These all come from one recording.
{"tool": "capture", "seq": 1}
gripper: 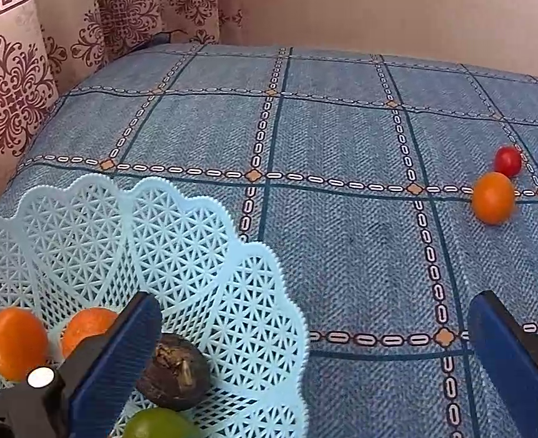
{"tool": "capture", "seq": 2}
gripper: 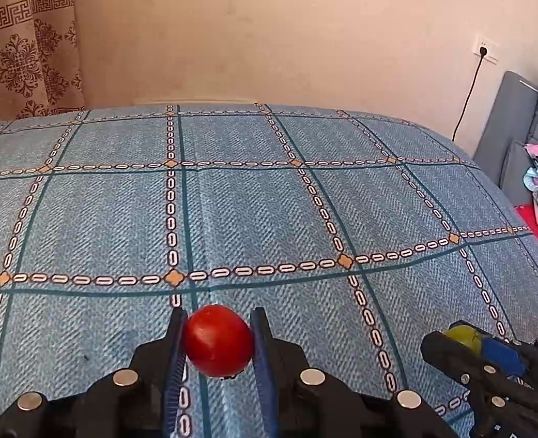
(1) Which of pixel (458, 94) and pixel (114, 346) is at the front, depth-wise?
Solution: pixel (114, 346)
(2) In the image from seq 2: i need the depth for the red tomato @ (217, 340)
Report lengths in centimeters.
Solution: 10.2
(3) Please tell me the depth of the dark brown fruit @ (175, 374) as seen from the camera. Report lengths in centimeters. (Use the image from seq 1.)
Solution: 16.1
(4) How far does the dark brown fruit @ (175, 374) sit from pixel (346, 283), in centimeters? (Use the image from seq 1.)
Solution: 11.4
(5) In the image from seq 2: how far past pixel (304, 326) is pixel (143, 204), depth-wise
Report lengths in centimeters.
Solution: 4.7
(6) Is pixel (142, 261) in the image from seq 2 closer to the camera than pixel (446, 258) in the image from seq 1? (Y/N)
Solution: Y.
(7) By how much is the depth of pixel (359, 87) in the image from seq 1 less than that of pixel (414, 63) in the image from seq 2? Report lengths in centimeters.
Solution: 59.9
